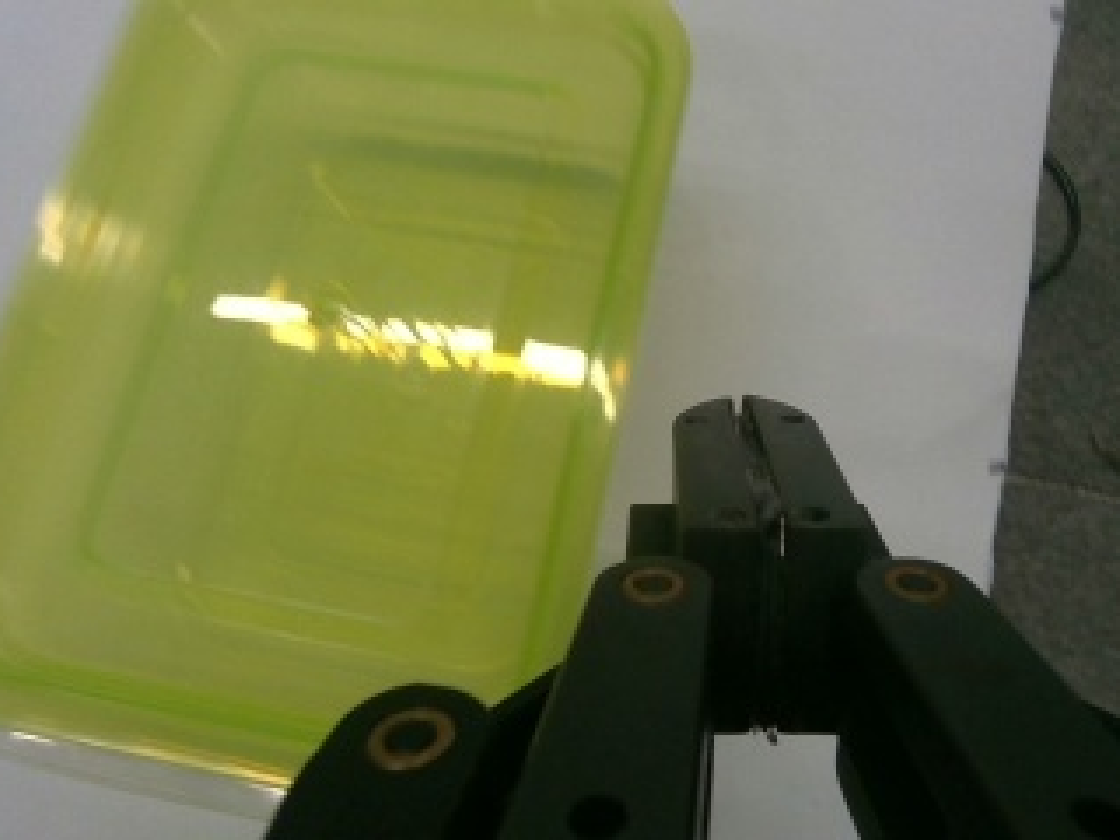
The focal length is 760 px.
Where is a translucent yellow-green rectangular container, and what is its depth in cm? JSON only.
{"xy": [320, 390], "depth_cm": 18.5}
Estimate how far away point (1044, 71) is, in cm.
20.1
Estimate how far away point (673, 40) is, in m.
0.204
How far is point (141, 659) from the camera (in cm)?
17.3
